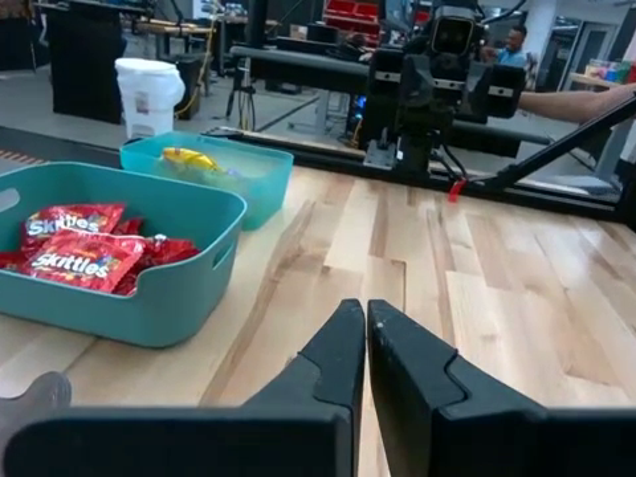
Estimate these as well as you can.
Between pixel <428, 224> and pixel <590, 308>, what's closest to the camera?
Pixel <590, 308>

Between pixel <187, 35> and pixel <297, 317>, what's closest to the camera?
Pixel <297, 317>

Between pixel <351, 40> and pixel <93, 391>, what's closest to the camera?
Pixel <93, 391>

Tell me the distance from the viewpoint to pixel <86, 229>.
Approximately 0.363 m

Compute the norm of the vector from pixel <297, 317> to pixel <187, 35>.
Approximately 4.829 m

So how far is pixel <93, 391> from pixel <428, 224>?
Approximately 0.445 m

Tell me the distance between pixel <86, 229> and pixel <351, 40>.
Approximately 1.064 m

